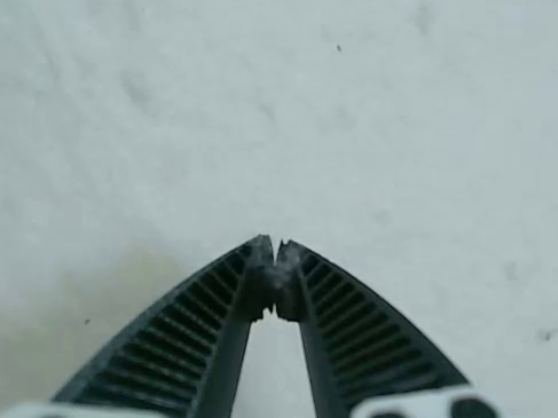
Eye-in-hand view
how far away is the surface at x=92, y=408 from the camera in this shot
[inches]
3.2 in
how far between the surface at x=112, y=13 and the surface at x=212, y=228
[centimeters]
7.3 cm
